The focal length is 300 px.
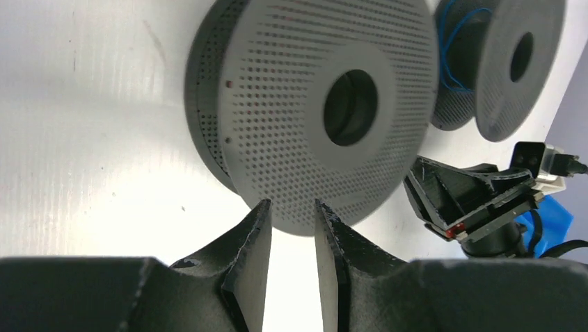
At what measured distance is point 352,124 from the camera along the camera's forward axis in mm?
242

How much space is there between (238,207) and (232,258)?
7.75 inches

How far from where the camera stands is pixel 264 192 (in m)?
0.201

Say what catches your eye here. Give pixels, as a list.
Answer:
- thin blue cable (447, 46)

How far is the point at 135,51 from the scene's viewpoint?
18.3cm

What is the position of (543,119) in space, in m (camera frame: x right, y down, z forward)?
(0.552, -0.105, 0.642)

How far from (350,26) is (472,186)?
207 mm

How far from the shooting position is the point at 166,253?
0.239 metres

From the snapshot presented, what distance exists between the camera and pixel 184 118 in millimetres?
214

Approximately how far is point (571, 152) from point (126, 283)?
948mm

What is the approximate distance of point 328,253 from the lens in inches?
3.29

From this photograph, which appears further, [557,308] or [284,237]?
[284,237]

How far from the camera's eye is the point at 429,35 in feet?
0.796

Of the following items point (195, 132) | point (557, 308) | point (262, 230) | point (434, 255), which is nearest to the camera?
point (557, 308)

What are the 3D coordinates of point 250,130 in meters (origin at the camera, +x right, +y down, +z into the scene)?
(-0.027, -0.022, 0.182)

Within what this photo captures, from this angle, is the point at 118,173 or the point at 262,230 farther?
the point at 118,173

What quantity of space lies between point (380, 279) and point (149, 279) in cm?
2.8

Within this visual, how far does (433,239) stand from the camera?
20.24 inches
